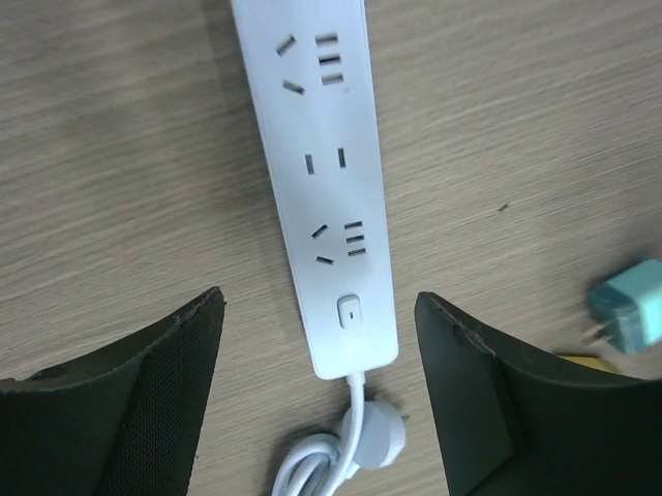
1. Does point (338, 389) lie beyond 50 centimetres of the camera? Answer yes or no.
no
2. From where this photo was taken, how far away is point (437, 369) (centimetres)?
About 12.5 centimetres from the camera.
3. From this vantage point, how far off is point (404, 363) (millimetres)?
That's 244 millimetres.
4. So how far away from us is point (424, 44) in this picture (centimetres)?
About 17.1 centimetres from the camera.
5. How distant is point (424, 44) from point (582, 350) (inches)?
Close to 8.8 inches.
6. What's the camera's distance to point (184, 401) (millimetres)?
It's about 108 millimetres away.
